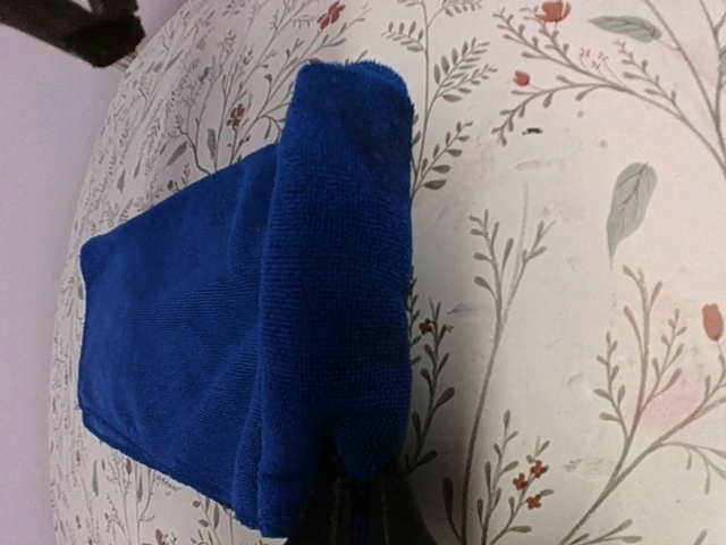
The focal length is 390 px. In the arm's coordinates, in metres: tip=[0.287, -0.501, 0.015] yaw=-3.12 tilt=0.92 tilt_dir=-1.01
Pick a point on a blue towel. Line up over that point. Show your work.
Blue towel: at (245, 351)
Going straight down, the gripper lands at: (380, 457)
Error right in the image ~ -0.051 m
Error up in the image ~ 0.032 m
Image right, in the arm's axes = (cos(yaw), sin(yaw)) = (cos(-3.12), sin(-3.12)) = (-1.000, -0.022)
Image up, in the arm's axes = (-sin(yaw), cos(yaw)) = (0.022, -1.000)
Move = error right * image right + error up * image up = -0.051 * (-1.000, -0.022) + 0.032 * (0.022, -1.000) = (0.052, -0.031) m
New position = tip + move = (0.287, -0.501) + (0.052, -0.031) = (0.339, -0.532) m
Distance to move = sqrt(0.052**2 + (-0.031)**2) = 0.061 m
Lined up before moving (within 0.02 m)? 0.061 >= 0.02, so no
